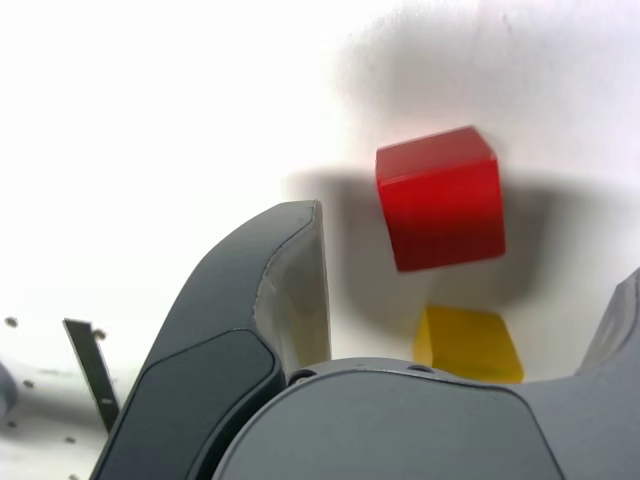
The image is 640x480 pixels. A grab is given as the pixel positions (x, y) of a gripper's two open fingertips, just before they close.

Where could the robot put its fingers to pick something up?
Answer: [[360, 205], [516, 170]]

